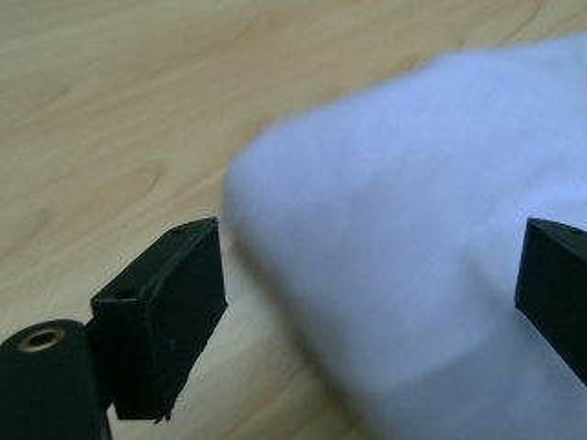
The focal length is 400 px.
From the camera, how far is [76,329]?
66 millimetres

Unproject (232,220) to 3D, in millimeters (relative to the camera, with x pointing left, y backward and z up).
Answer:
(22, -149, 0)

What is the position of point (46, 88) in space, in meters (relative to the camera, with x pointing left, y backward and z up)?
(0.110, -0.188, 0.059)

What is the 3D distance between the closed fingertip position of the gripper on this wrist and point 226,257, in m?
0.055

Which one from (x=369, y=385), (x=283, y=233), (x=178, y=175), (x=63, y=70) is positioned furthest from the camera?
(x=63, y=70)

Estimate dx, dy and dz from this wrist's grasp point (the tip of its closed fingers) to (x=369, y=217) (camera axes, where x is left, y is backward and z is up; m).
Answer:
(-0.004, -0.012, 0.008)

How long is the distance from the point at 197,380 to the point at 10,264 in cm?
7.8

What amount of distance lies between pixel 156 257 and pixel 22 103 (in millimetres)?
151

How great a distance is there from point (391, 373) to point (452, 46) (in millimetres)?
173

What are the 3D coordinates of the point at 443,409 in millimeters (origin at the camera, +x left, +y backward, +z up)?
(-34, -88, -43)

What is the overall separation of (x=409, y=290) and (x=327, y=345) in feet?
0.105

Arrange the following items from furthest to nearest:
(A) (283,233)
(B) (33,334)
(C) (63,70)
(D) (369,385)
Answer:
(C) (63,70) > (A) (283,233) > (D) (369,385) > (B) (33,334)

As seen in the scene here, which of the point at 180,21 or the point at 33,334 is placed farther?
the point at 180,21

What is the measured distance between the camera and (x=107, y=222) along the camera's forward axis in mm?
153

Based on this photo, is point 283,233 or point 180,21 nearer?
point 283,233

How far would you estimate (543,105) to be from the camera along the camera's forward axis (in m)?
0.142

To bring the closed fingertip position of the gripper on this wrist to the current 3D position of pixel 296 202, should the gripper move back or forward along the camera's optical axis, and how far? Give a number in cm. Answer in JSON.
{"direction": "forward", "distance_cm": 2.1}

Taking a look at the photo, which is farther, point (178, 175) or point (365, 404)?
point (178, 175)

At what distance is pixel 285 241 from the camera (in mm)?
132

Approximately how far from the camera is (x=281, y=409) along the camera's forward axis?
12.0 centimetres

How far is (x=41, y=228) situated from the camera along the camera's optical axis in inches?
6.00

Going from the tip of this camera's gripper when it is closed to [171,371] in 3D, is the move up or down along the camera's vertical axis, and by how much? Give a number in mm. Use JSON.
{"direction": "down", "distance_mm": 19}

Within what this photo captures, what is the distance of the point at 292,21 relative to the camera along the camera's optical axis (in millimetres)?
212

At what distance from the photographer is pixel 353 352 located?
113mm

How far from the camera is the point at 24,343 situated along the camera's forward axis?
6.4cm

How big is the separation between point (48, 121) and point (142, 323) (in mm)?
150

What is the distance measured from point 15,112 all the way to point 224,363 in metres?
0.143
